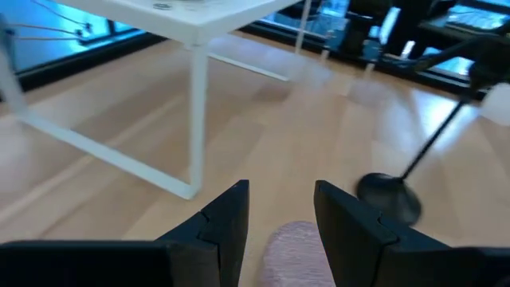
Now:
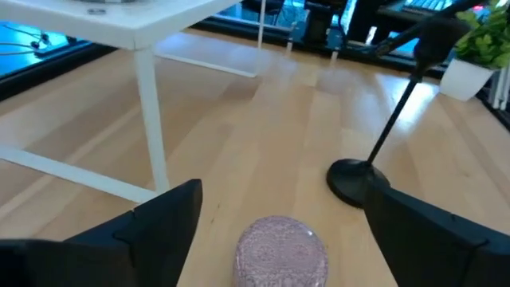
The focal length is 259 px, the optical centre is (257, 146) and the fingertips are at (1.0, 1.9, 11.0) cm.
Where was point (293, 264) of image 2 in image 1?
[320, 271]
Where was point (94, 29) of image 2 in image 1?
[159, 23]
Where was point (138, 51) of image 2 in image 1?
[197, 46]
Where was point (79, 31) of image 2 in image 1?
[143, 24]
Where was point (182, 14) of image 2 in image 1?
[243, 13]
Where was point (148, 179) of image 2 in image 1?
[182, 171]
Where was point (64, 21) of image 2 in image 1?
[131, 14]
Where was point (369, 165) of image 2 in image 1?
[401, 182]
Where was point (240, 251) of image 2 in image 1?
[269, 252]
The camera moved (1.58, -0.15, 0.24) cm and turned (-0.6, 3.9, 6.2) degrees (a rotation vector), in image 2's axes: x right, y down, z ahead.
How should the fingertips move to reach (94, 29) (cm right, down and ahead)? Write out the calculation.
In image 1: (159, 23)
Lens distortion: small
Corrected for the turn = (159, 23) rotated by (0.6, -3.9, -6.2) degrees = (124, 29)
Parallax in x = 124 − 94 = 30 px
Pixels from centre = 124 − 257 = -133 px
Depth = (focal length × move right − pixels from centre × move ahead) / parallax = (259 × 1.58 − (-133) × 0.24) / 30 = (409.22 − (-31.92)) / 30 = 441.14 / 30 = 14.7 cm
Right of the camera ≈ -9.4 cm
Down from the camera ≈ -6.7 cm
From the fingertips = (right, down, depth) − fingertips = (-9.4, -6.7, 14.7) − (1.0, 1.9, 11.0) = (-10.4, -8.6, 3.7) cm
Between the fingers? no
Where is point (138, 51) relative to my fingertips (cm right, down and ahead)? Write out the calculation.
In image 1: (197, 46)
Lens distortion: small
Corrected for the turn = (197, 46) rotated by (0.6, -3.9, -6.2) degrees = (167, 49)
Parallax in x = 167 − 138 = 29 px
Pixels from centre = 167 − 257 = -90 px
Depth = (focal length × move right − pixels from centre × move ahead) / parallax = (259 × 1.58 − (-90) × 0.24) / 29 = (409.22 − (-21.6)) / 29 = 430.82 / 29 = 14.9 cm
Right of the camera = (x − centre x) × depth / focal length = (138 − 257) × 14.9 / 259 = -6.8 cm
Down from the camera = (y − centre y) × depth / focal length = (51 − 146) × 14.9 / 259 = -5.5 cm
From the fingertips = (right, down, depth) − fingertips = (-6.8, -5.5, 14.9) − (1.0, 1.9, 11.0) = (-7.8, -7.4, 3.9) cm
Between the fingers? no
